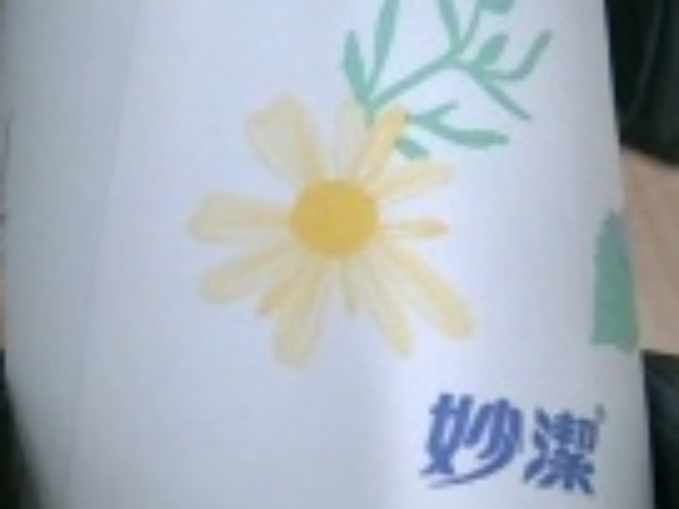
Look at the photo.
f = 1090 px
Where along the depth axis is pixel column 561, row 32, counting from the camera? Round it.
=> Approximately 9 cm.
Distance of pixel column 242, row 107 from the lens? Round it.
=> Approximately 8 cm.
Give the 3D distance separating pixel column 411, row 127 and pixel column 516, row 82. Round it.
=> Approximately 1 cm.
what's the real distance pixel column 561, row 32 to pixel column 242, row 107
Round it.
=> Approximately 3 cm.
depth from camera for pixel column 641, row 431
Round it.
=> Approximately 9 cm.
Pixel column 297, row 102 to pixel column 641, row 431, how far? Round it.
=> Approximately 4 cm.
What's the camera's distance to pixel column 297, row 102? Round it.
=> Approximately 8 cm.
